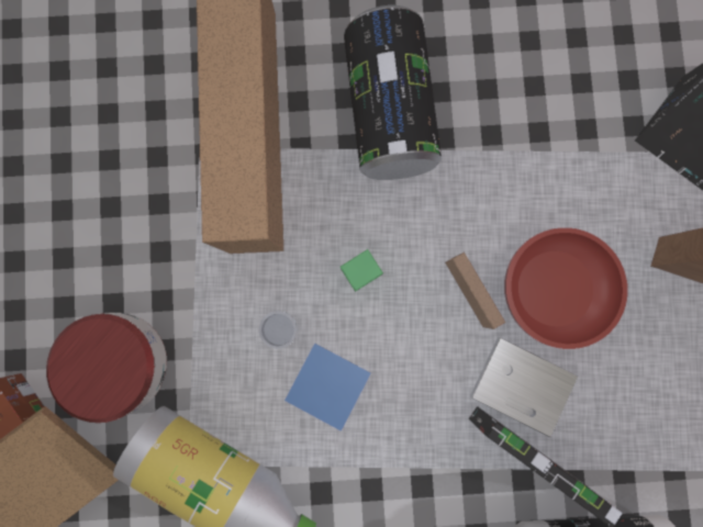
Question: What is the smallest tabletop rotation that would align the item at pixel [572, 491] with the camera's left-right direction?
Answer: 36°.

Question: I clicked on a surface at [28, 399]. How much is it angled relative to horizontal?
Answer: 90°.

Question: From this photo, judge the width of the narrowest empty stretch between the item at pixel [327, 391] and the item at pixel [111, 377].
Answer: 4.0 inches.

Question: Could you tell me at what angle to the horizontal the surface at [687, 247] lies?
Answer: 90°.

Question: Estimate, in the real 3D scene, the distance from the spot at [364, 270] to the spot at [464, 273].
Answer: 3.1 inches.

